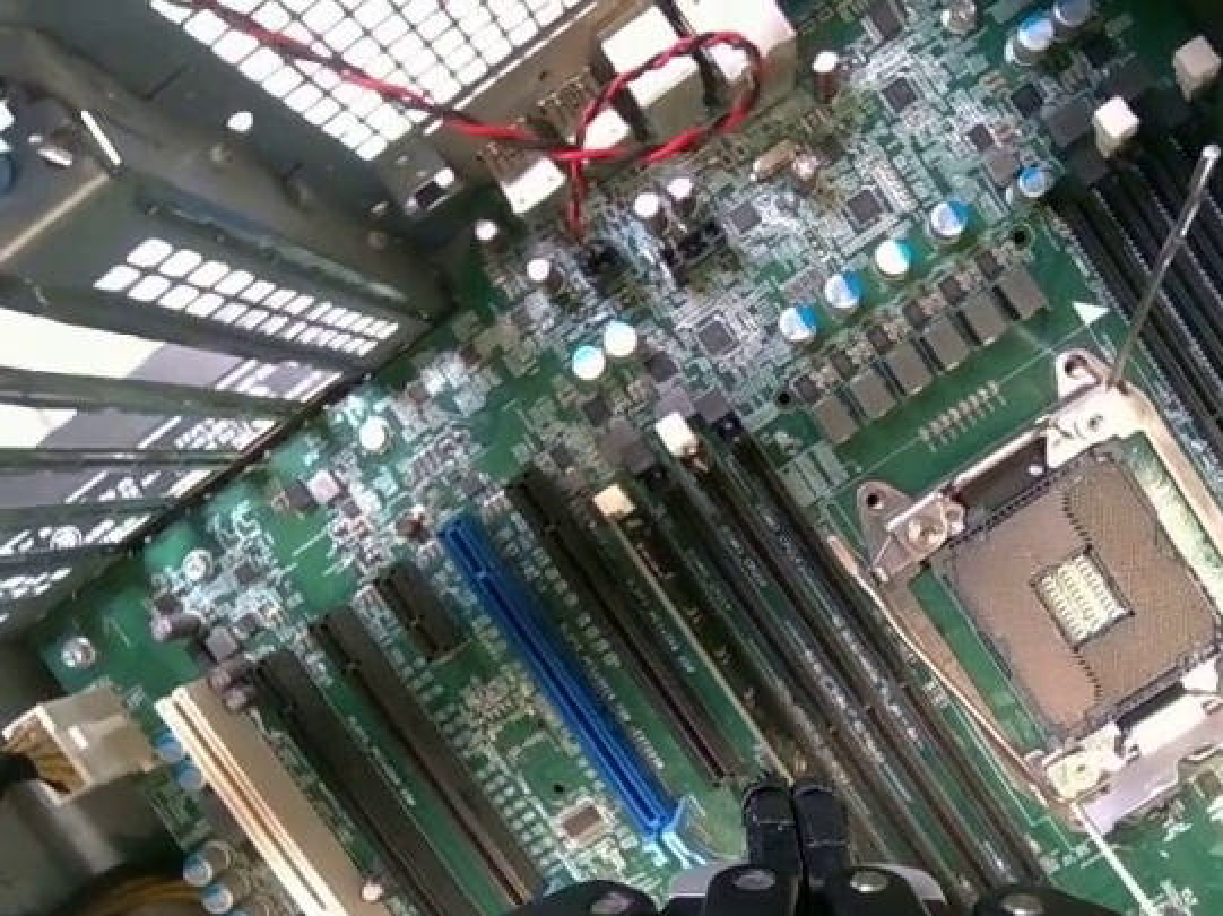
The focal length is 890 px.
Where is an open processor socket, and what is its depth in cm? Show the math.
Location: (1090, 593)
Endpoints: (948, 684), (1222, 509)
Span in the image = sqrt((1222 - 948)^2 + (684 - 509)^2) = 325 px
Physical span: about 7.7 cm
Depth = focal length * physical span / span in the image = 890 * 7.7 / 325 = 21.1 cm
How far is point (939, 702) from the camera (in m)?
0.219
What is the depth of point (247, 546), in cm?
22.7
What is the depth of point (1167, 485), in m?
0.210
